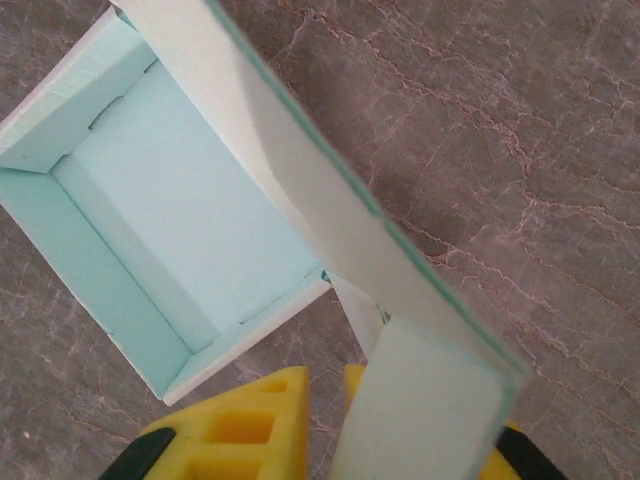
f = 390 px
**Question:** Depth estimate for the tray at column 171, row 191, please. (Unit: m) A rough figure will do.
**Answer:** About 0.21 m from the camera.

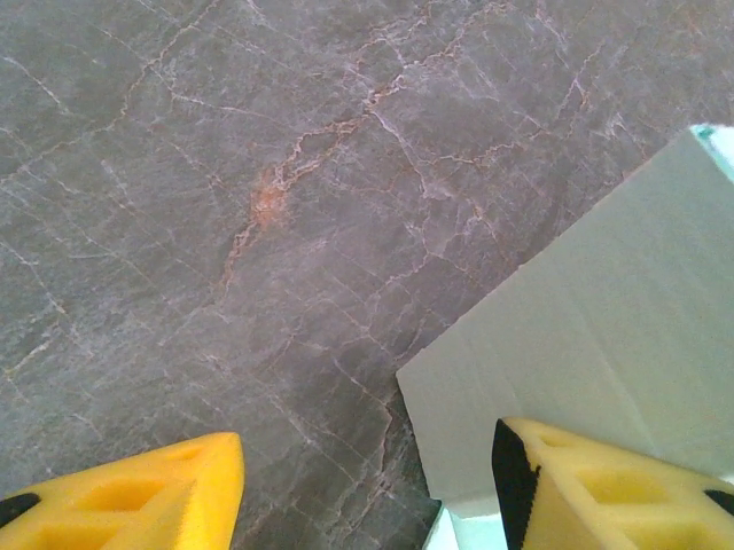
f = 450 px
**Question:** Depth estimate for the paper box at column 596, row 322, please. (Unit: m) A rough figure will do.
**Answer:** About 0.08 m from the camera.

